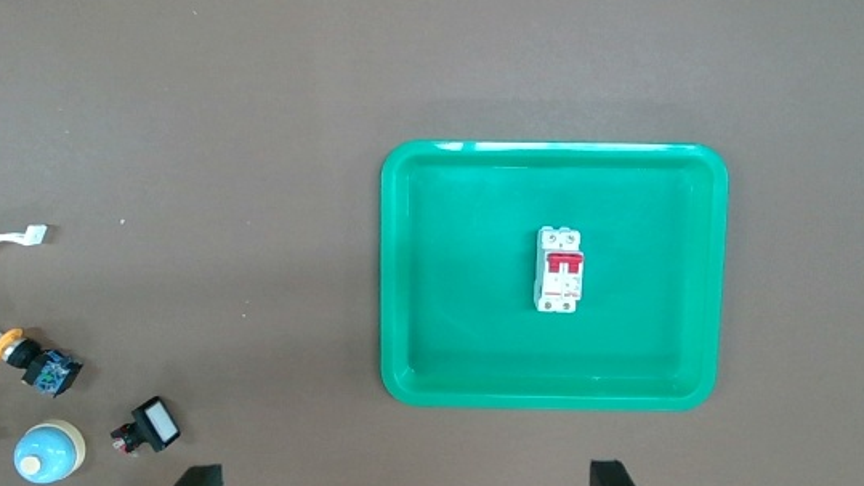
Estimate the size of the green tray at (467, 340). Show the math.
Real size: about 33.3 cm
Opposite edges: (382, 273), (722, 278)
Size in the image = sqrt((722 - 382)^2 + (278 - 273)^2) = 340 px
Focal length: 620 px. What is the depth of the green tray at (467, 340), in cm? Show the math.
Distance = focal length * real size / size in the image = 620 * 33.3 / 340 = 60.7 cm
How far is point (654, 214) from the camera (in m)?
0.622
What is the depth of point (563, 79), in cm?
60.9
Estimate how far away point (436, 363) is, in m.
0.649
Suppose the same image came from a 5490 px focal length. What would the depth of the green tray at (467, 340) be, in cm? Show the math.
Distance = focal length * real size / size in the image = 5490 * 33.3 / 340 = 537.7 cm
